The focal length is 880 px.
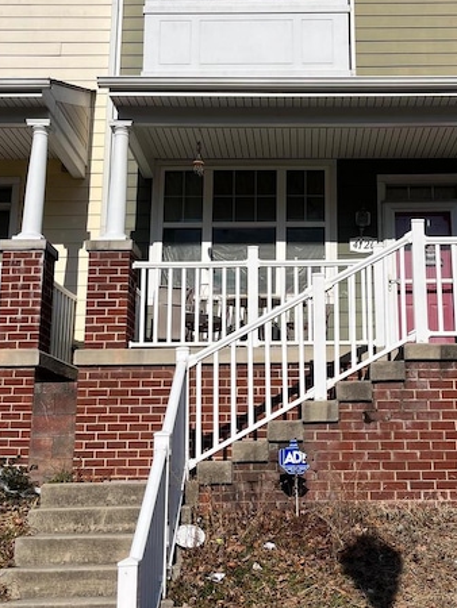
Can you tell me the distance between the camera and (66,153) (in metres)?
10.0

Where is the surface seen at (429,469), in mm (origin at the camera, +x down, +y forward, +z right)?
(1198, 6308, 1453)

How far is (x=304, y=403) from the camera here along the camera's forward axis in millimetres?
6418

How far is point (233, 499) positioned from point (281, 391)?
1.20 metres

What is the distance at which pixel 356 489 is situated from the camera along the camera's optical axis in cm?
626

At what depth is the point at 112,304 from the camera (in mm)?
8116

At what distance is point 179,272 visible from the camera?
9.79m

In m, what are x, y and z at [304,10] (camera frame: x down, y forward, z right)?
(-3.36, 9.94, 0.87)

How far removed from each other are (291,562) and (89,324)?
3.47 metres

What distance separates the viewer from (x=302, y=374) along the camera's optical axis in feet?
21.6

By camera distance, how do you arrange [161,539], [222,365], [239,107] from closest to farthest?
[161,539] < [222,365] < [239,107]

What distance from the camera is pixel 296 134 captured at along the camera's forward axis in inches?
379

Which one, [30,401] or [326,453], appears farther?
[30,401]

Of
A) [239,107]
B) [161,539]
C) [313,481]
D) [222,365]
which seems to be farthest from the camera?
[239,107]

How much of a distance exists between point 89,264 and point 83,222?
2529 mm

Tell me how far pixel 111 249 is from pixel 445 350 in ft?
10.9

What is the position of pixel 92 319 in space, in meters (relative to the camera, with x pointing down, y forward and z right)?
(0.14, 8.10, -1.22)

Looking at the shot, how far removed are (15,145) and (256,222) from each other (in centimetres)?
287

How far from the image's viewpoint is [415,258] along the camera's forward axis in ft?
22.0

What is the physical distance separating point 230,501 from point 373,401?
125 cm

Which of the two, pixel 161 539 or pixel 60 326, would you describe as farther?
pixel 60 326

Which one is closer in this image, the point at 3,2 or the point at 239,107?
the point at 239,107

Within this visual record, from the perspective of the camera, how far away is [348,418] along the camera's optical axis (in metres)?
6.38
